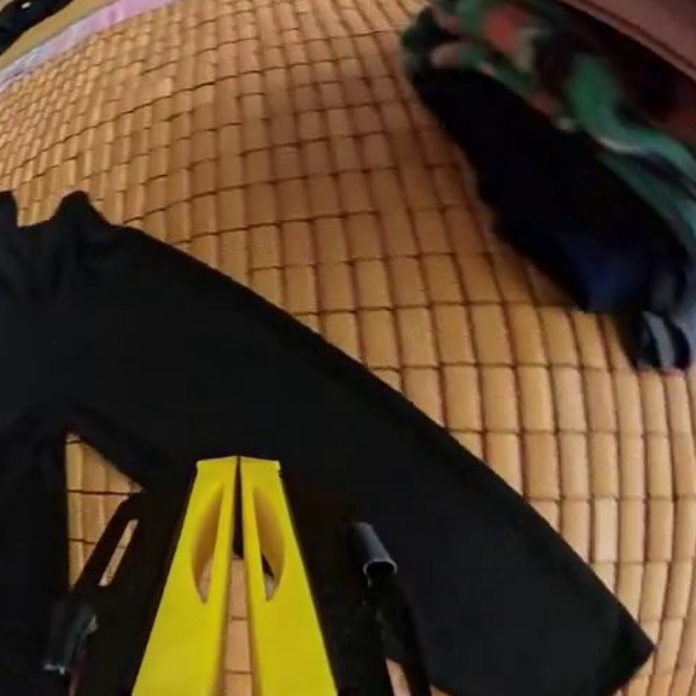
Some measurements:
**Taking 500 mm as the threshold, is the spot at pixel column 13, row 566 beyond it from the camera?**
No

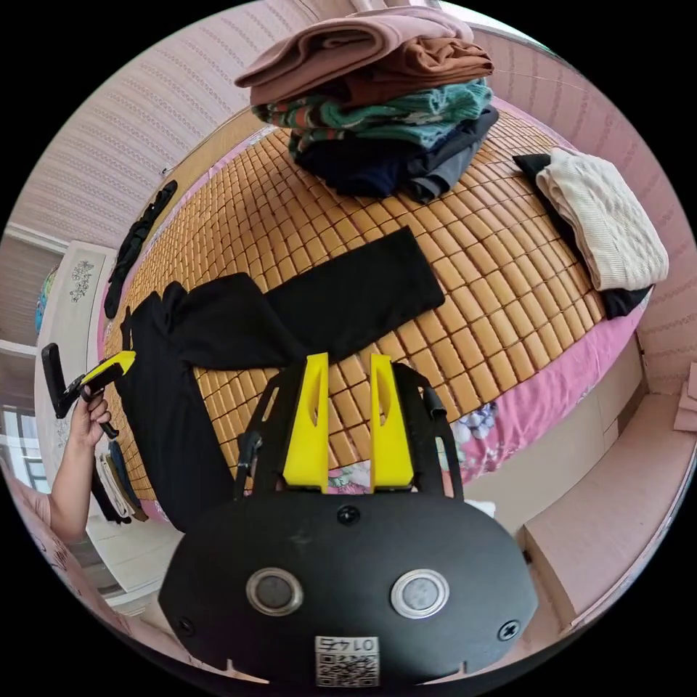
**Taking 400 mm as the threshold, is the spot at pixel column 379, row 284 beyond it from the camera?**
No

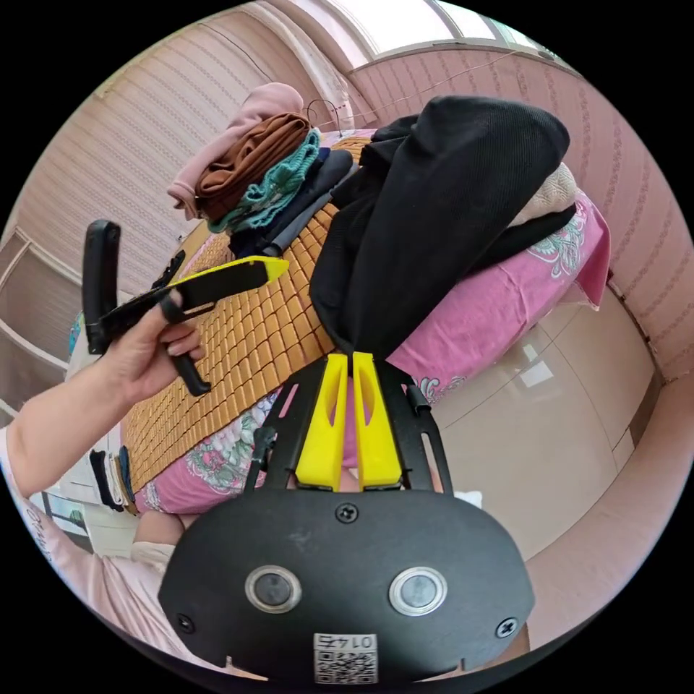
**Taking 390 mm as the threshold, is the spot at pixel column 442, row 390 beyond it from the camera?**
No

